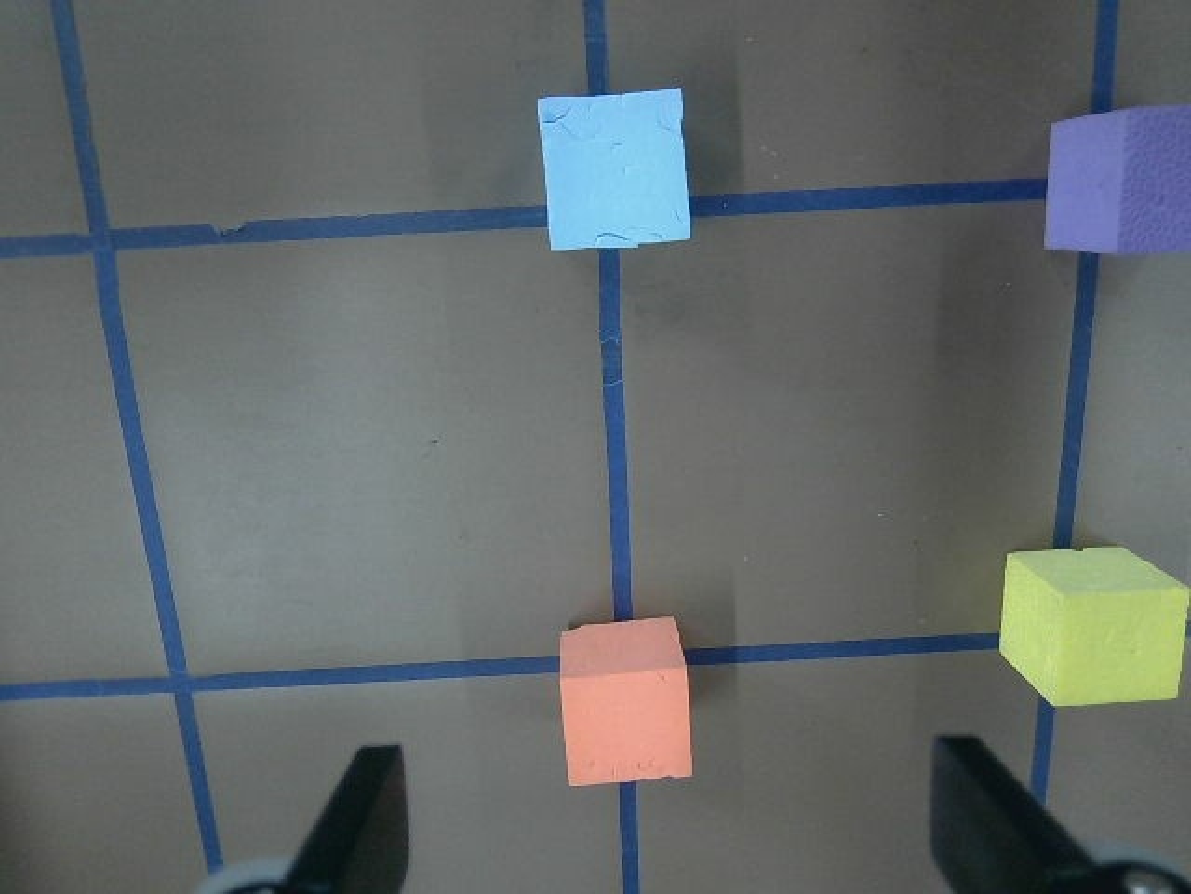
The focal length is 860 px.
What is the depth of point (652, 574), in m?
0.464
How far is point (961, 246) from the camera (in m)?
0.424
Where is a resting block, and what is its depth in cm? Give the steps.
Pixel: (1093, 623)
Edges: (1094, 548), (1094, 703)
Size in the image = 703 − 548 = 155 px
Real size ≈ 8.0 cm
Depth = focal length × real size / size in the image = 860 × 8.0 / 155 = 44.4 cm
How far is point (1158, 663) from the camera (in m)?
0.411
